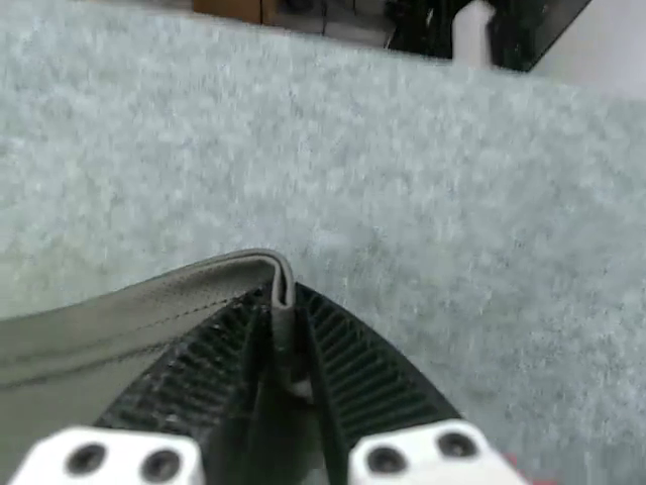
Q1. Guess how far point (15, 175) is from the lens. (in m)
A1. 0.20 m

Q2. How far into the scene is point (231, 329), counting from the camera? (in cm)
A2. 12 cm

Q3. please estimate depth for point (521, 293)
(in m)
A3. 0.20 m

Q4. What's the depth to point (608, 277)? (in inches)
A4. 8 in

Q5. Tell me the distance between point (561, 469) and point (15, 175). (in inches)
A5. 10 in

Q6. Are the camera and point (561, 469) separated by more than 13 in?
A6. No

